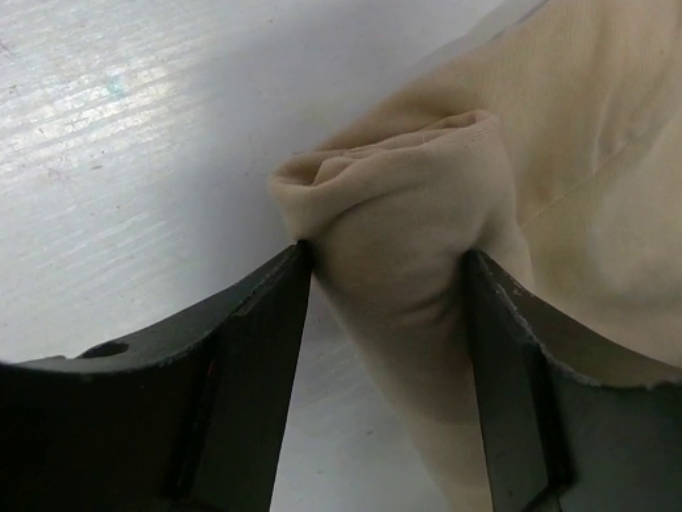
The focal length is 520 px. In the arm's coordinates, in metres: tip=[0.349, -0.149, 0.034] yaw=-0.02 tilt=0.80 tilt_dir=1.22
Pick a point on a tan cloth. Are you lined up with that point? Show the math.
Tan cloth: pixel (614, 146)
Where the gripper would land if lowered straight down: (385, 260)
Offset right in the image ≈ 0.095 m
Offset up in the image ≈ 0.031 m
Image right, in the arm's axes = (cos(yaw), sin(yaw)) = (cos(-0.02), sin(-0.02)) = (1.000, -0.020)
Image up, in the arm's axes = (-sin(yaw), cos(yaw)) = (0.020, 1.000)
Move = offset right × image right + offset up × image up = 0.095 × (1.000, -0.020) + 0.031 × (0.020, 1.000) = (0.096, 0.029) m
Target = tip + move = (0.349, -0.149) + (0.096, 0.029) = (0.445, -0.120) m
Length of the move = √(0.096² + 0.029²) = 0.100 m
Lined up (within 0.02 m)? 0.100 ≥ 0.02, so no
